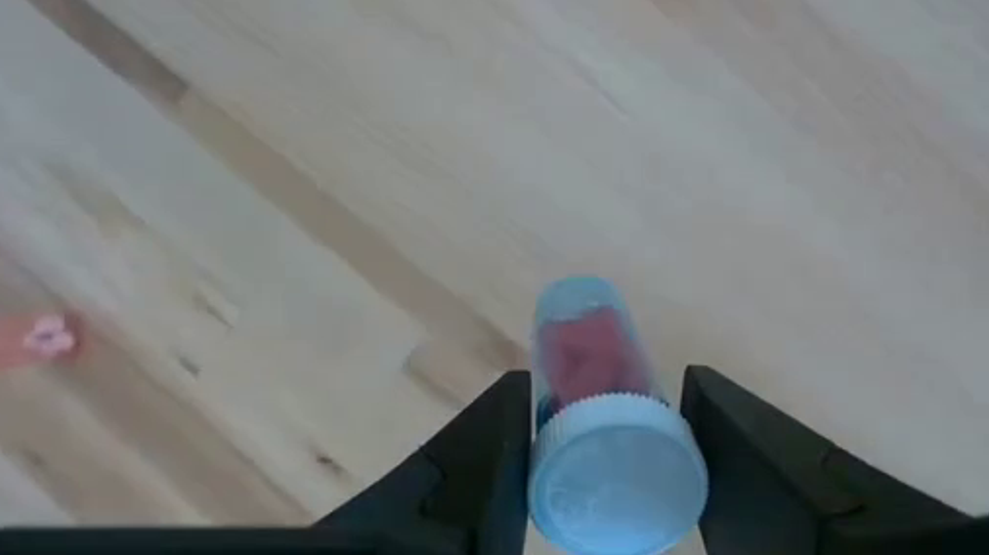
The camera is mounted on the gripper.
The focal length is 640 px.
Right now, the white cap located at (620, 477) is 1.0 in from the gripper tips.
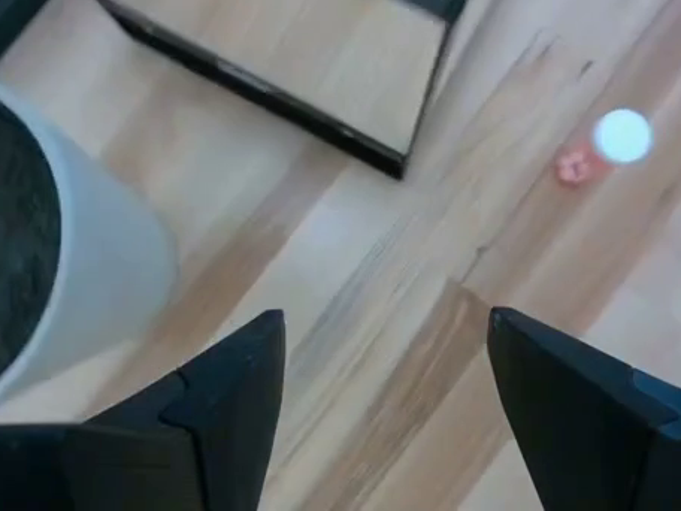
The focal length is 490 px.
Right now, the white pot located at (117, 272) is 5.3 in from the gripper tips.
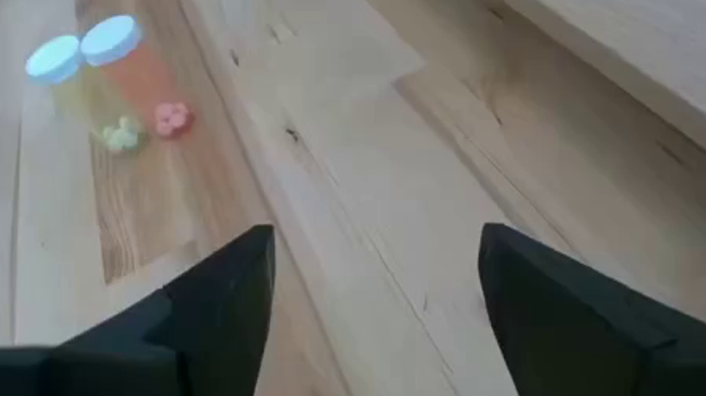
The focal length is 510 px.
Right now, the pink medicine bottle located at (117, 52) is 6.6 in from the gripper tips.
